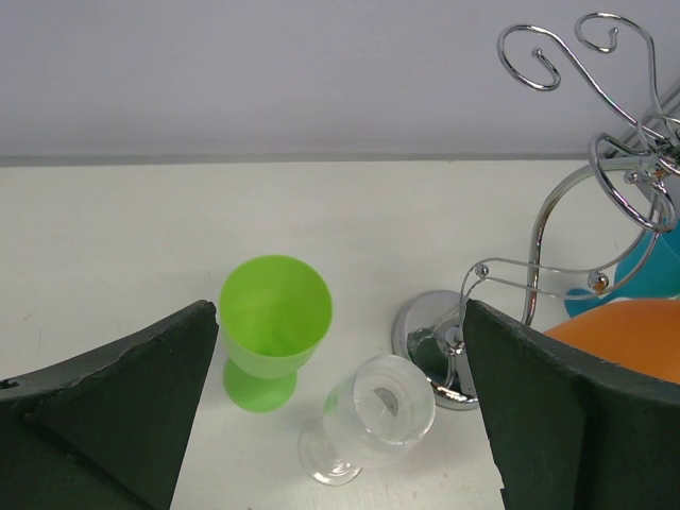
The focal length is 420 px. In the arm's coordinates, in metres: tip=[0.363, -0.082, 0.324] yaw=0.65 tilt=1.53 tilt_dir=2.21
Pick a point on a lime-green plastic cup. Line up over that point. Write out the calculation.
Lime-green plastic cup: at (274, 300)
Going straight down, the gripper lands at: (263, 471)
Error right in the picture ≈ -0.015 m, after correcting for the viewing angle (in raw pixels, the point is right of the landing spot)
Error up in the picture ≈ 0.114 m
Picture right, in the arm's axes = (cos(yaw), sin(yaw)) = (cos(0.65), sin(0.65)) = (0.796, 0.605)
Picture up, in the arm's axes = (-sin(yaw), cos(yaw)) = (-0.605, 0.796)
Move = error right × picture right + error up × picture up = -0.015 × (0.796, 0.605) + 0.114 × (-0.605, 0.796) = (-0.081, 0.082) m
New position = tip + move = (0.363, -0.082) + (-0.081, 0.082) = (0.282, 0.000) m
Length of the move = √((-0.081)² + 0.082²) = 0.115 m
Lined up to begin with (within 0.02 m)? 0.115 ≥ 0.02, so no
